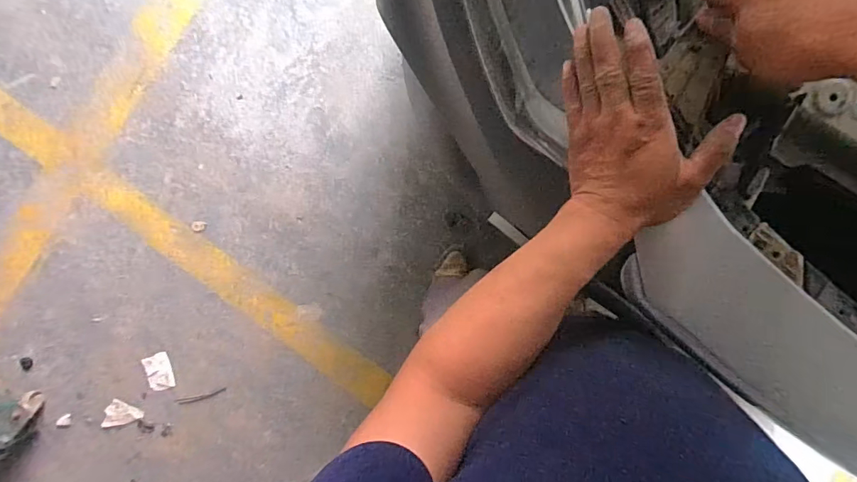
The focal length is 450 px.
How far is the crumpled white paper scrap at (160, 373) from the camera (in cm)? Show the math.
Edge pixels: (155, 353), (167, 389)
Physical span ≈ 11.8 cm
Apparent span = sqrt((167 - 155)^2 + (389 - 353)^2) = 38 px
Depth = focal length * physical span / apparent span = 450 * 11.8 / 38 = 139.7 cm
